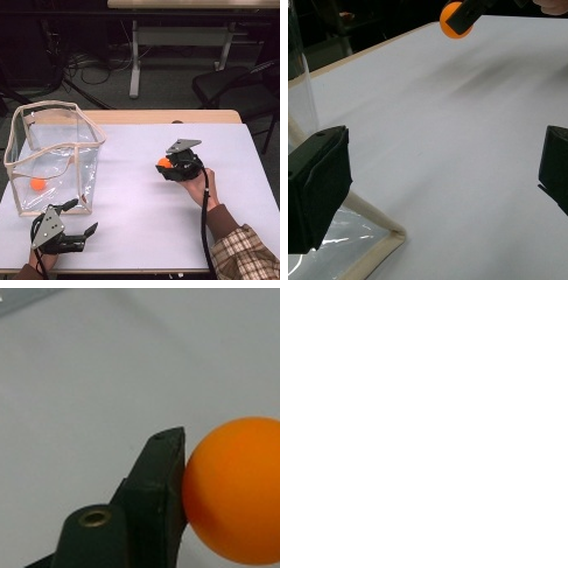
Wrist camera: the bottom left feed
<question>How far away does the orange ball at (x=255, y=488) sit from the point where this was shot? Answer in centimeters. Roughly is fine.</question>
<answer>Around 7 cm.</answer>
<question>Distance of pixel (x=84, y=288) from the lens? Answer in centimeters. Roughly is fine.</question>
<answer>27 cm from the camera.</answer>
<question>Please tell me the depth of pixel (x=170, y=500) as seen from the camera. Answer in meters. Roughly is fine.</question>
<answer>Pixel (x=170, y=500) sits about 0.08 m away.</answer>
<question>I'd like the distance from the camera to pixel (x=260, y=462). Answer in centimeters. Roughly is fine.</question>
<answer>7 cm.</answer>
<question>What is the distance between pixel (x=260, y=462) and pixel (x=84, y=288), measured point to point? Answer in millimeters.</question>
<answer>That's roughly 235 mm.</answer>
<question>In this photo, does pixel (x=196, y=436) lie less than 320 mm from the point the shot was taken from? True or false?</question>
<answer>True.</answer>
